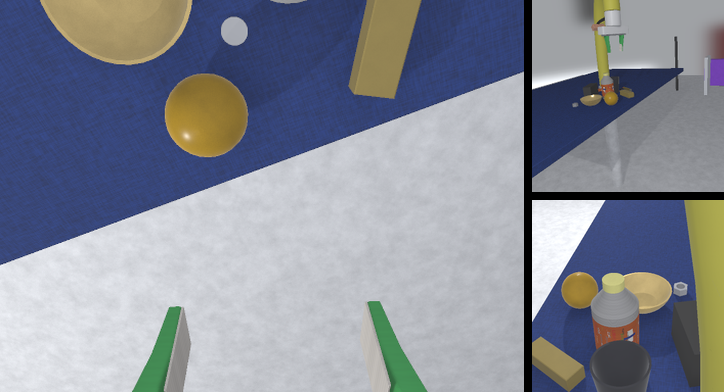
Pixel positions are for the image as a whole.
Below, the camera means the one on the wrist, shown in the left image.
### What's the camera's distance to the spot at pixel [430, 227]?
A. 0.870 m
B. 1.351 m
B

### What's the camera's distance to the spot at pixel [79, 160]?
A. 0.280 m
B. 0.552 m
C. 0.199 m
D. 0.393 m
D

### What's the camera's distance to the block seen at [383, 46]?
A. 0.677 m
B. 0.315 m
B

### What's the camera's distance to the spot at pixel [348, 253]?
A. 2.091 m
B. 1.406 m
B

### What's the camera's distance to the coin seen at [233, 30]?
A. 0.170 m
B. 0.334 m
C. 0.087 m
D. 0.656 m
B

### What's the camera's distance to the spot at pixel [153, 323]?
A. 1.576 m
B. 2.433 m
A

